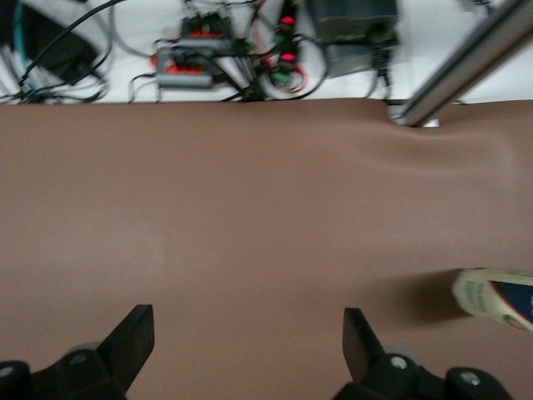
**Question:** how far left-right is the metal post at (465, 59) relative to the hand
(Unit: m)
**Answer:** 0.231 m right

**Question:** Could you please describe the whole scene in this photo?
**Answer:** A smooth, brownish surface fills most of the view, with two black gripper fingers at the bottom and a light-coloured container with a dark blue label lying at the right edge. Along the top there are tangled cables, dark boxes and small electronic devices with glowing red lights on a white surface. A shiny metal pole slants in from the upper right.

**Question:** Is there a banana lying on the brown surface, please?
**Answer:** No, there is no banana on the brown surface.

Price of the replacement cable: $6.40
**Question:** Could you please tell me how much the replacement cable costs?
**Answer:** The replacement cable costs $6.40.

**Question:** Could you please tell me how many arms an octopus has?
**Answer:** An octopus has eight arms.

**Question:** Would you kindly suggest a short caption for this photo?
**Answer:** Robot gripper over a brown work surface

